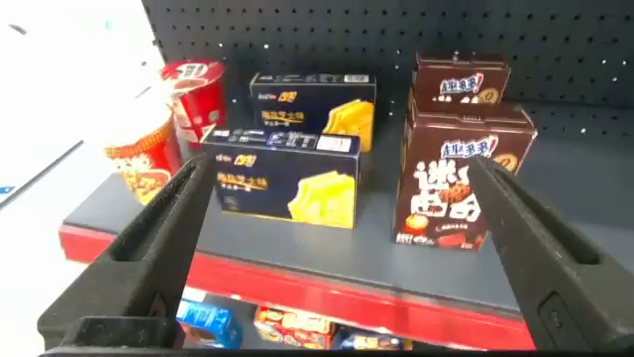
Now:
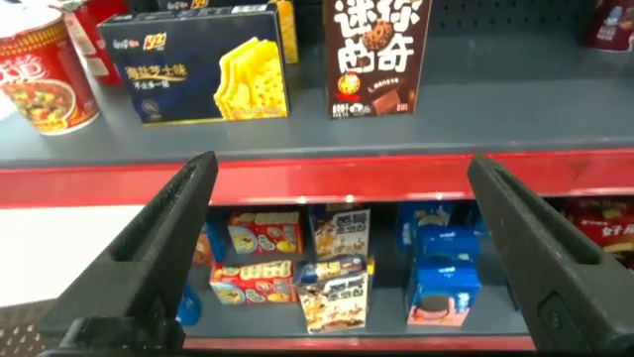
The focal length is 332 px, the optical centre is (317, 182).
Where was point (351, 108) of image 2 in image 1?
[415, 239]
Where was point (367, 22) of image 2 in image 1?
[445, 182]
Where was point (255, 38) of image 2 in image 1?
[335, 171]
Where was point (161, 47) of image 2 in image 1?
[250, 165]
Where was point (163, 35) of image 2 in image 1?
[253, 157]
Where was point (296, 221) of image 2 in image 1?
hidden
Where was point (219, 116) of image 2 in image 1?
[290, 218]
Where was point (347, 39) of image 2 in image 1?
[423, 190]
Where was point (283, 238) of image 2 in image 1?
hidden
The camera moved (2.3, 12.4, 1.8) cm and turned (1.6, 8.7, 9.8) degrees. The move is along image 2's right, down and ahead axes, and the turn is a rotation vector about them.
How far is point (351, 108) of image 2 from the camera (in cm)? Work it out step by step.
Match in image 1: (415, 239)
Lens distortion: small
Corrected for the turn = (415, 239) rotated by (-1.6, -8.7, -9.8) degrees = (371, 234)
Disparity in y = 234 - 108 = 126 px
Pixels from centre = 234 - 182 = 52 px
Depth = (focal length * move down - pixels from centre * move ahead) / disparity = (332 * 12.4 - 52 * 1.8) / 126 = (4116.8 - 93.6) / 126 = 4023.2 / 126 = 31.9 cm
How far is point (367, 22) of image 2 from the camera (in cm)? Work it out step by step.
Match in image 1: (445, 182)
Lens distortion: small
Corrected for the turn = (445, 182) rotated by (-1.6, -8.7, -9.8) degrees = (389, 174)
Disparity in y = 174 - 22 = 152 px
Pixels from centre = 174 - 182 = -8 px
Depth = (focal length * move down - pixels from centre * move ahead) / disparity = (332 * 12.4 - (-8) * 1.8) / 152 = (4116.8 - (-14.4)) / 152 = 4131.2 / 152 = 27.2 cm
